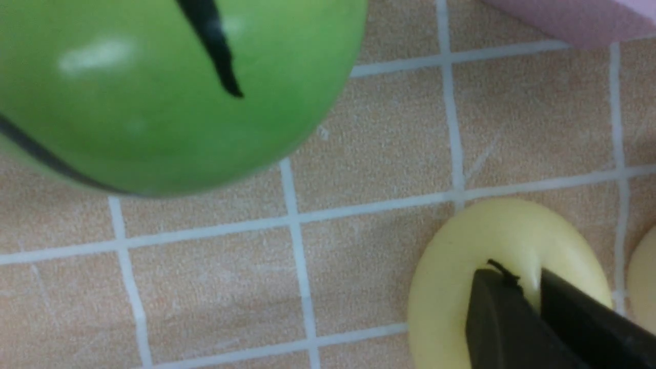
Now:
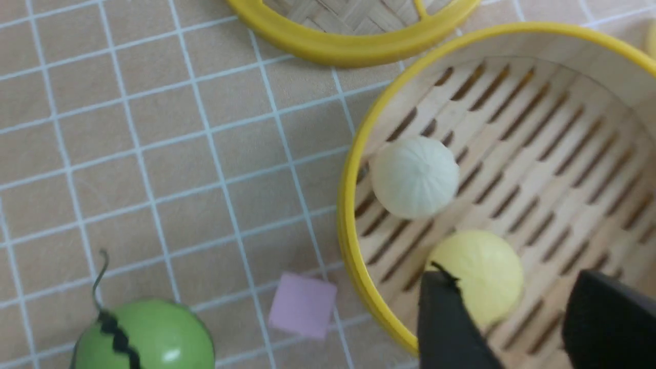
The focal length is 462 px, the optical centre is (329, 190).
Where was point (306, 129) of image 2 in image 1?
out of view
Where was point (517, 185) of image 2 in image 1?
out of view
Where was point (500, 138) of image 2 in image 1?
out of view
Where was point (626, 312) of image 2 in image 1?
on the gripper
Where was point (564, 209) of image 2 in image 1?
out of view
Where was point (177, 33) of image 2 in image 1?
out of view
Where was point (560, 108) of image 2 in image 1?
out of view
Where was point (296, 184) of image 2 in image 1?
out of view
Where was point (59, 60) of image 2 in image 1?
out of view
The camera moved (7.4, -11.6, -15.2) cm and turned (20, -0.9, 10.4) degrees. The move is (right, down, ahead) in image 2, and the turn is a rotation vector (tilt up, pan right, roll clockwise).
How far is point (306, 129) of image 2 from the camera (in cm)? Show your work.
In image 1: out of view, so can't triangulate
Depth ≈ 31.5 cm
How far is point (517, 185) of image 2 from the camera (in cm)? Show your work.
In image 1: out of view, so can't triangulate
Depth ≈ 29.2 cm
